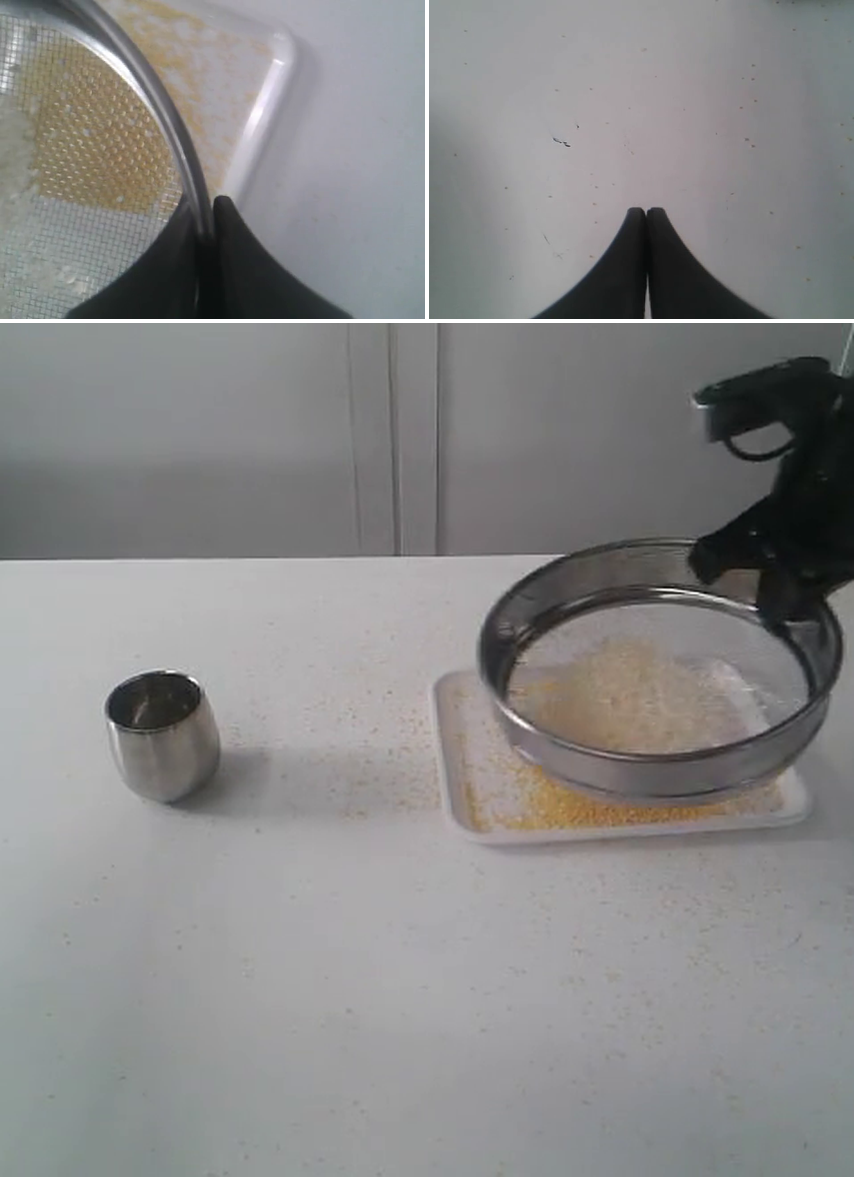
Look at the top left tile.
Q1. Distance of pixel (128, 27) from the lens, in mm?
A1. 251 millimeters

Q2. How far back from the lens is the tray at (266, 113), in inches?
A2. 10.3 inches

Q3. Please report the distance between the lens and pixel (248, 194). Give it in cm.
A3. 26.5 centimeters

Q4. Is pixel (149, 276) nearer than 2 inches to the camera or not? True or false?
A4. False

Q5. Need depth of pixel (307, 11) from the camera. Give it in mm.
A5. 262 millimeters

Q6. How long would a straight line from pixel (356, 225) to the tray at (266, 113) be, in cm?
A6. 12.0 centimeters

